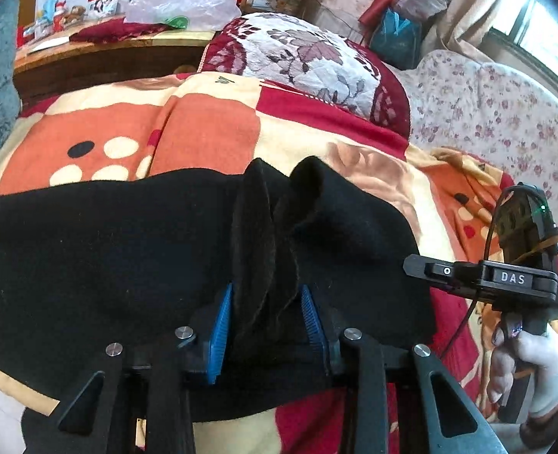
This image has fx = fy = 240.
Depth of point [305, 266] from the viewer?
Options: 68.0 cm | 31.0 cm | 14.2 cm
14.2 cm
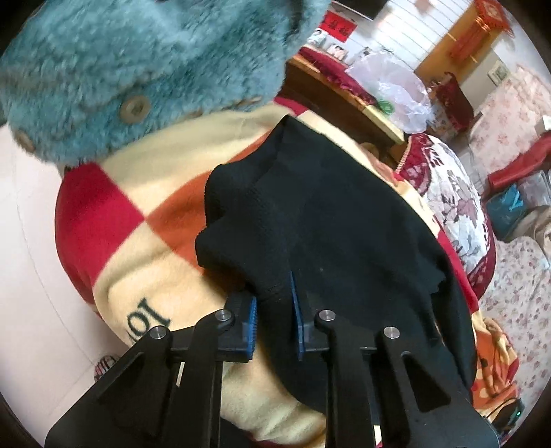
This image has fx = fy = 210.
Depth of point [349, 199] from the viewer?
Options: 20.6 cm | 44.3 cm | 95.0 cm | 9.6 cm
20.6 cm
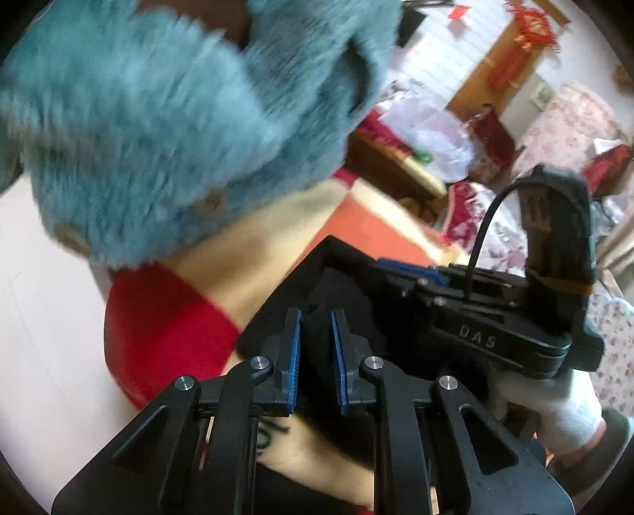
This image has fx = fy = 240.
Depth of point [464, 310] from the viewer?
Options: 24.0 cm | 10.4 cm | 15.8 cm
10.4 cm
